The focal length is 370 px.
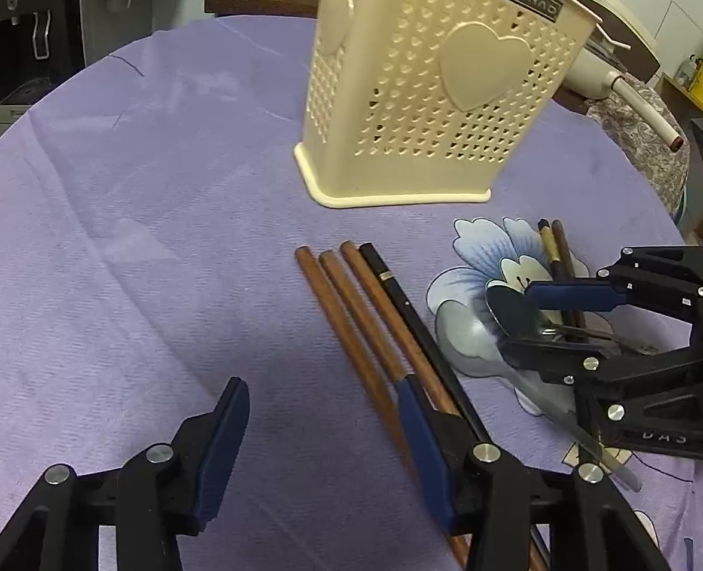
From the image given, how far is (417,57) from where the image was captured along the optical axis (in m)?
0.13

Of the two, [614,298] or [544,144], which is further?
[544,144]

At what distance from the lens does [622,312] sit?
0.707 feet

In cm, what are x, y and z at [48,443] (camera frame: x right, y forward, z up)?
(-11.6, 9.6, -6.2)

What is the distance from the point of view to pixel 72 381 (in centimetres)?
11.3

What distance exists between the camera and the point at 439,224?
0.21 metres

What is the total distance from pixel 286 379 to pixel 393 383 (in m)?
0.04

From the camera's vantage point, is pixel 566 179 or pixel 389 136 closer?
pixel 389 136

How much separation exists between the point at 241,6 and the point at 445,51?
62.2 cm

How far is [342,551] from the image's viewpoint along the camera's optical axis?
10.6cm

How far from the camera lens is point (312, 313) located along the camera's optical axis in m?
0.16

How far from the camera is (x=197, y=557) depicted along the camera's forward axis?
92mm

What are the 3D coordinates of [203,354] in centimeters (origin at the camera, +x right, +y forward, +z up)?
(-5.9, 13.6, -2.8)

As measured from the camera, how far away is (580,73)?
0.52 m

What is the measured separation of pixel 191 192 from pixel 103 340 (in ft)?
0.31

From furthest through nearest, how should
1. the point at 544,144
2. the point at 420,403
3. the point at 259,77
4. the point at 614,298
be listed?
the point at 544,144 → the point at 259,77 → the point at 614,298 → the point at 420,403

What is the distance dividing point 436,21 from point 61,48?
67.1 cm

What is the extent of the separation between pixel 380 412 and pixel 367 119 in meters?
0.13

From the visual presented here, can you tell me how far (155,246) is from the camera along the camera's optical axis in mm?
158

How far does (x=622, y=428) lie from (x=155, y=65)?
405mm

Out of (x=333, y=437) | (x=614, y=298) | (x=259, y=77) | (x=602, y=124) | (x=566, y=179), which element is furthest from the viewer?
(x=602, y=124)

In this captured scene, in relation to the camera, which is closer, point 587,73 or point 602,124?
point 587,73

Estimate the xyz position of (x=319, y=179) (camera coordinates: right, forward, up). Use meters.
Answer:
(-0.018, 0.199, 0.059)
